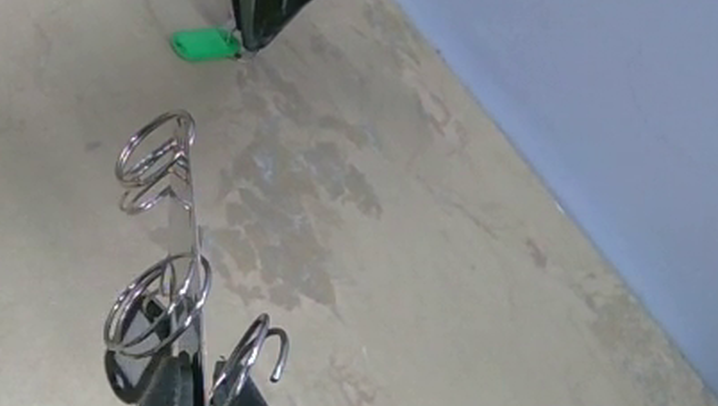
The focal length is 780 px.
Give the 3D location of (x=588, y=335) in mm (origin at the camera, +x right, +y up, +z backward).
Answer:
(160, -95, -592)

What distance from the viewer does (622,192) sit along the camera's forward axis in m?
0.663

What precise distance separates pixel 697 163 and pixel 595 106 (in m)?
0.083

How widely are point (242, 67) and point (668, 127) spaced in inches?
13.07

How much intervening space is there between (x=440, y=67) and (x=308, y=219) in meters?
0.233

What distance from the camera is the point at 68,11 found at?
1.356ft

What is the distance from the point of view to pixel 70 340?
12.85 inches

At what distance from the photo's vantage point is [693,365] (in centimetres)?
69.7

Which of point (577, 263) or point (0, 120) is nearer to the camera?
point (0, 120)

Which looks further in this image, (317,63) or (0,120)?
(317,63)

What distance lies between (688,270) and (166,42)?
45.2cm

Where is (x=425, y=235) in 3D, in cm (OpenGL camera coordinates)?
(4.1, -2.1, -52.6)

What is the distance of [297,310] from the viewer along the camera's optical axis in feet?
1.382

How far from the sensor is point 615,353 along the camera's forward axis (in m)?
0.603

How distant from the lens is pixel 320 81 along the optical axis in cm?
53.1

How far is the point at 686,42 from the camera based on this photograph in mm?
595

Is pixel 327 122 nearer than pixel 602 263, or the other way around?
pixel 327 122
